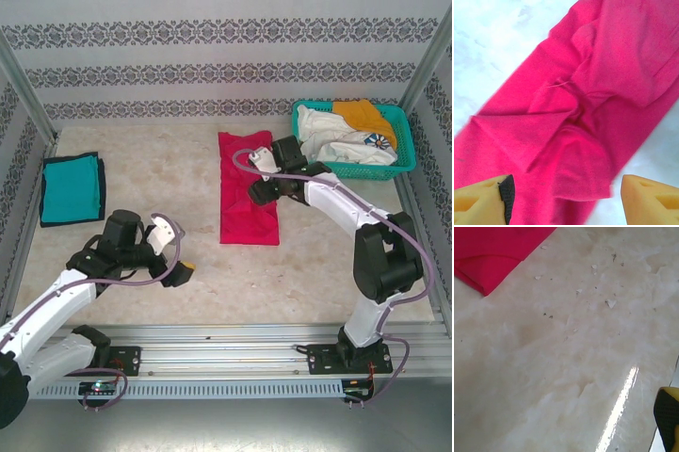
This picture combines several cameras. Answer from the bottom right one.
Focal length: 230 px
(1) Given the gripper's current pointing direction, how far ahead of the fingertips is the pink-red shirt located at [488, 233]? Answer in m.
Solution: 0.236 m
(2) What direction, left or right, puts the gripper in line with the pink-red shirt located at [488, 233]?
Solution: Left
